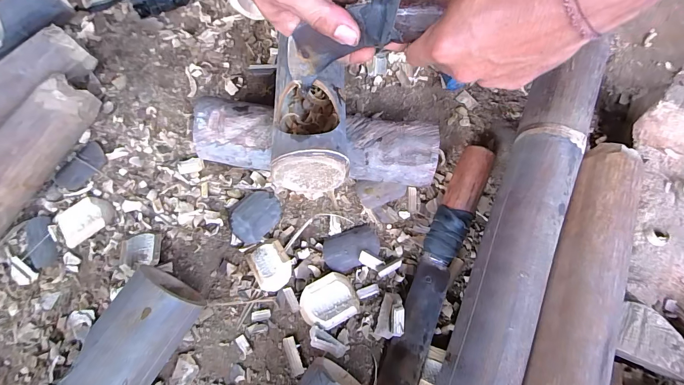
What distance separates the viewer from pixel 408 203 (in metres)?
0.395

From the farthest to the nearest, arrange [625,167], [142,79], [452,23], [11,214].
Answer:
[142,79] → [11,214] → [625,167] → [452,23]

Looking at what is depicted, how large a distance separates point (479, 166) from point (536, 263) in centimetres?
11.9

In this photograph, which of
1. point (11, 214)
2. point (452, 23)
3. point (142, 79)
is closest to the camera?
point (452, 23)

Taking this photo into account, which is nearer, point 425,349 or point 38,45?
point 425,349

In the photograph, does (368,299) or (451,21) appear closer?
(451,21)

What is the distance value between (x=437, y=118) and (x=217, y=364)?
1.253ft

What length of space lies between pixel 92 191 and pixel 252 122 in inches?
8.53

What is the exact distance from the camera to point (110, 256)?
1.222 feet

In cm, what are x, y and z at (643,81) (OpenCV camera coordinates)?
(39.9, -14.7, 43.7)

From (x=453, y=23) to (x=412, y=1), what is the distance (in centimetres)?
4.5

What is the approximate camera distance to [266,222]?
14.83 inches

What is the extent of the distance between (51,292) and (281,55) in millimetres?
363

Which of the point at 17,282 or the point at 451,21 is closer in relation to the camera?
the point at 451,21

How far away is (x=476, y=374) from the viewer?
0.897 feet

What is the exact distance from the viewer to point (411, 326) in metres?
0.337

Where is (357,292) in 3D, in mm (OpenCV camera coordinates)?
(17, 110, 362)

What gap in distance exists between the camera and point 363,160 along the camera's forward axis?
1.180 ft

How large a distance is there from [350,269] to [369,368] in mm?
101

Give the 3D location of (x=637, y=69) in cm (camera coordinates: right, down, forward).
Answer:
(39.7, -16.5, 44.3)

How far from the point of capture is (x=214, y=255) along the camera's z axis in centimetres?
37.1

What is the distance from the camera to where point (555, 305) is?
11.47 inches

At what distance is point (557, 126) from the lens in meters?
0.320
